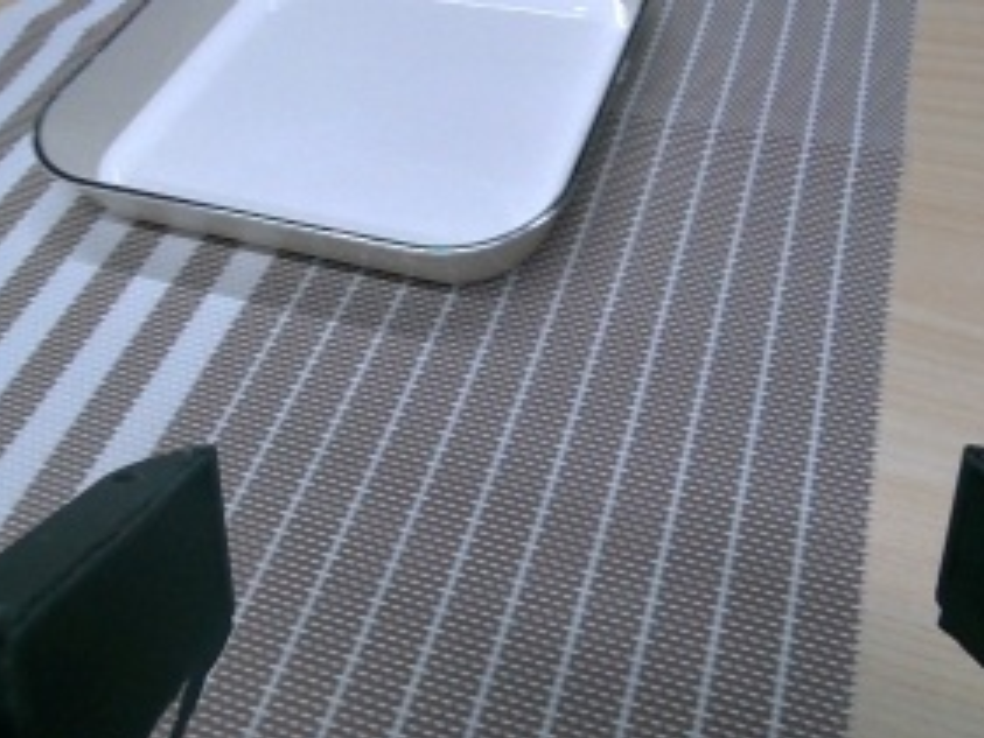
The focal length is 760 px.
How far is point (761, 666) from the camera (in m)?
0.14
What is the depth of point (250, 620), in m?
0.15
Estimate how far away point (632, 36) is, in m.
0.22
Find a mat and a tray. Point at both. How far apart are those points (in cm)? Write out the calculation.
Mat: at (548, 578), depth ≈ 14.9 cm
Tray: at (355, 106), depth ≈ 22.8 cm
Offset across the image ≈ 13.7 cm
Depth offset = 22.8 − 14.9 = 7.9 cm
Distance = √(offset across the image² + depth offset²) = √(13.7² + 7.9²) = 15.8 cm
